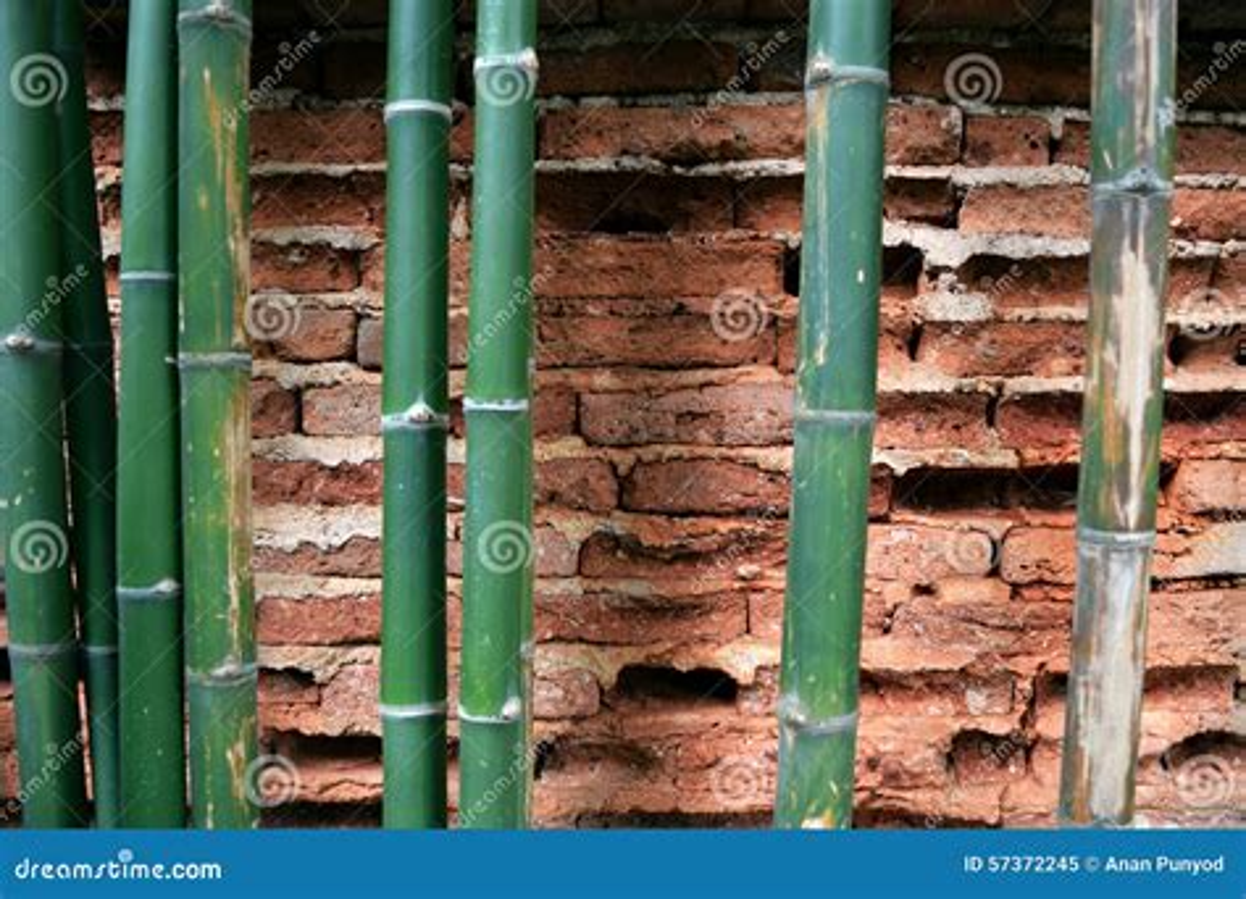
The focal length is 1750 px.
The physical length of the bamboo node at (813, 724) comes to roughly 0.07 m.
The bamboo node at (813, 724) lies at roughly 1.56 m from the camera.
